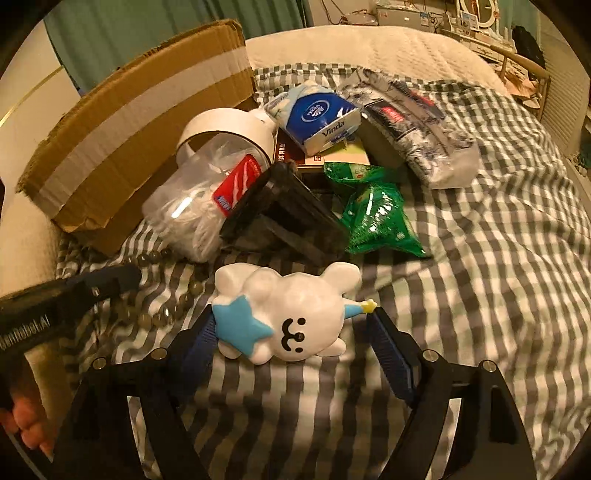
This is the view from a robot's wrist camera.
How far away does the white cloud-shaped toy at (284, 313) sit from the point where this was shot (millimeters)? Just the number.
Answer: 90
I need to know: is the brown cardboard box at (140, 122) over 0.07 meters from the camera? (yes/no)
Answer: Yes.
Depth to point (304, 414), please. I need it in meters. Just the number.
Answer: 0.092
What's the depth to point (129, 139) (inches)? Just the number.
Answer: 5.7
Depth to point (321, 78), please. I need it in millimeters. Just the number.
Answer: 262
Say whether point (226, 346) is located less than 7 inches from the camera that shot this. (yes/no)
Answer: Yes.
